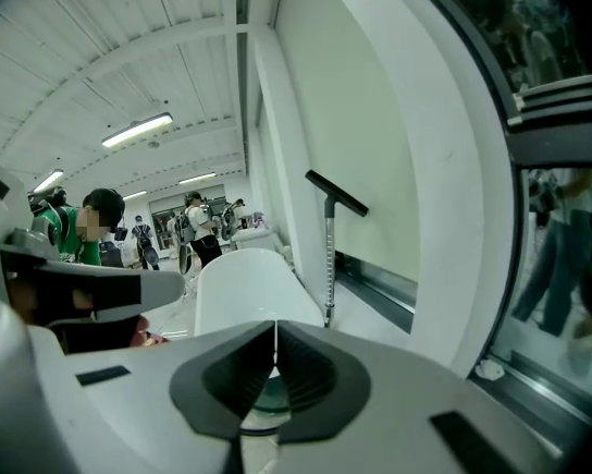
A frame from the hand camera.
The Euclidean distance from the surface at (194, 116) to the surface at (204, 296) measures 301.5 cm.
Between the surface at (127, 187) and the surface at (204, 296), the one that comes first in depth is the surface at (204, 296).
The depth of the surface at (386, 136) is 42.3 cm.
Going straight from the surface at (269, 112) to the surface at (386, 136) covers 93.2 cm.
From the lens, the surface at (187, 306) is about 189.1 cm away.
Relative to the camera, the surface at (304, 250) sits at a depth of 104.5 cm.
